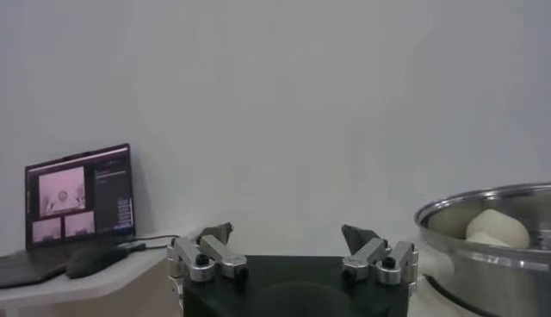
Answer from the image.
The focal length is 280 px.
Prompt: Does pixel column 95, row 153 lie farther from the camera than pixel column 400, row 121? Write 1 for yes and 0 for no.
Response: 1

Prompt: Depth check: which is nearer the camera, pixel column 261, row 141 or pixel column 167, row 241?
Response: Pixel column 167, row 241

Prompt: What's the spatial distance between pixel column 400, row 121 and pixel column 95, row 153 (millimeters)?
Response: 820 millimetres

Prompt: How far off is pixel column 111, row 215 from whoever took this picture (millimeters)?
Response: 757 millimetres

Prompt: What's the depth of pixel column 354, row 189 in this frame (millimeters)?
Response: 685 millimetres

